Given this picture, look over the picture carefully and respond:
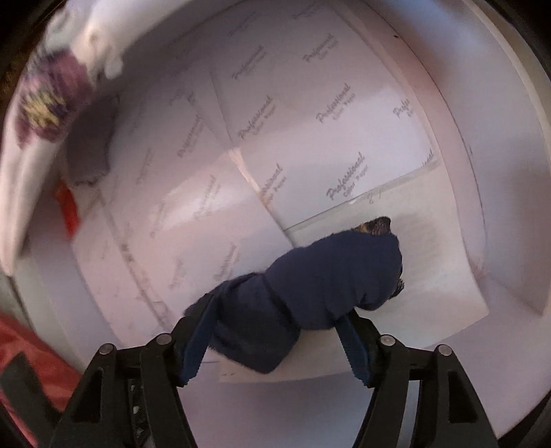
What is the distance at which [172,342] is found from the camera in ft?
0.22

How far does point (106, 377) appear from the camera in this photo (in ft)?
0.16

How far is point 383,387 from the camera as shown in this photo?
0.168 feet

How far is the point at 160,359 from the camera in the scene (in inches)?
2.33

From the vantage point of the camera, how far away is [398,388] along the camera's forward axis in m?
0.05

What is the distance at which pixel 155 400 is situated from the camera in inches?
1.76

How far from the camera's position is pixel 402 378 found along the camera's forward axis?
53mm

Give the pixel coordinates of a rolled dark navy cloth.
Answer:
(309, 293)
